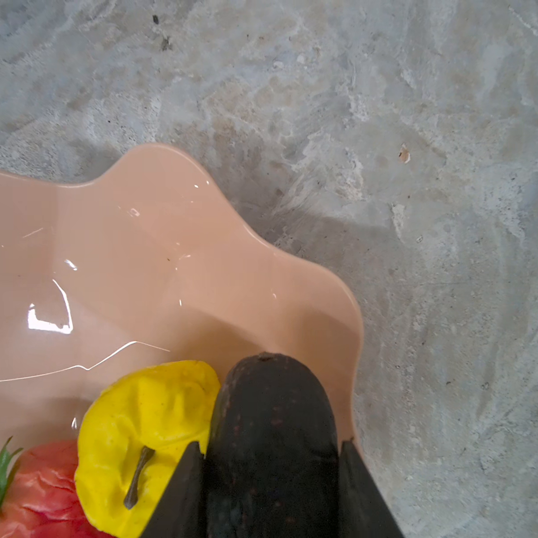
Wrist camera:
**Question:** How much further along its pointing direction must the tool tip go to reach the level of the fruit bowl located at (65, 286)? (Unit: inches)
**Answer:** 3.4 inches

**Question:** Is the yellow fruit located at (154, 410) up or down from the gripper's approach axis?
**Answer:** down

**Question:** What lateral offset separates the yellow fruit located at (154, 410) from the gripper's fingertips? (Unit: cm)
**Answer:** left by 5.8 centimetres

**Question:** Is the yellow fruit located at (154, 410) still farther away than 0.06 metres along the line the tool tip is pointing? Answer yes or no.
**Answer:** no

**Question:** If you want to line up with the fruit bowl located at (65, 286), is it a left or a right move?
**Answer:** left

